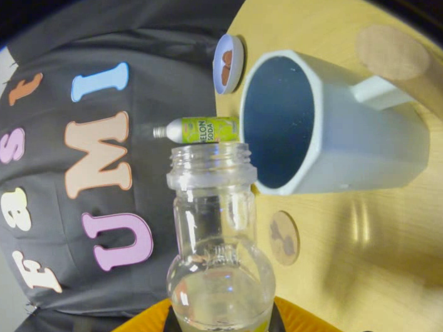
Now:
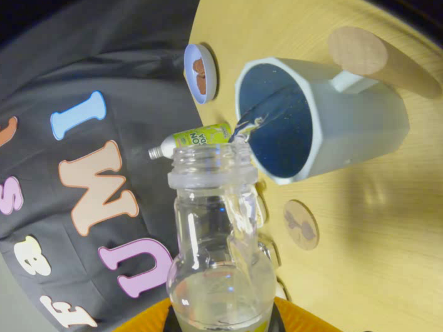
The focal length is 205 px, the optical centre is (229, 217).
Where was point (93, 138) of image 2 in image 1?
[107, 106]
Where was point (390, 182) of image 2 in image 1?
[387, 219]
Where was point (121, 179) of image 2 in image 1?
[122, 150]
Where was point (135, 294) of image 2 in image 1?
[107, 267]
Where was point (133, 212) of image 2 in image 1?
[126, 184]
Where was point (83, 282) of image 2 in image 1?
[59, 245]
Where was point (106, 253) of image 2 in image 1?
[88, 220]
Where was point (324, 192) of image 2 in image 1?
[315, 212]
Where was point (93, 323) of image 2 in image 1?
[58, 288]
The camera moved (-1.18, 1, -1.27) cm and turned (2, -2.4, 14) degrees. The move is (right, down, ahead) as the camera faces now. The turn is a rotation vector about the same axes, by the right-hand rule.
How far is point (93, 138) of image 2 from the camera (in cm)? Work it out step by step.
In image 1: (107, 106)
Lens distortion: too large to triangulate
Estimated depth ≈ 63.0 cm
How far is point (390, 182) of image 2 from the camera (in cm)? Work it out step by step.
In image 1: (387, 219)
Lens distortion: too large to triangulate
Estimated depth ≈ 14.1 cm
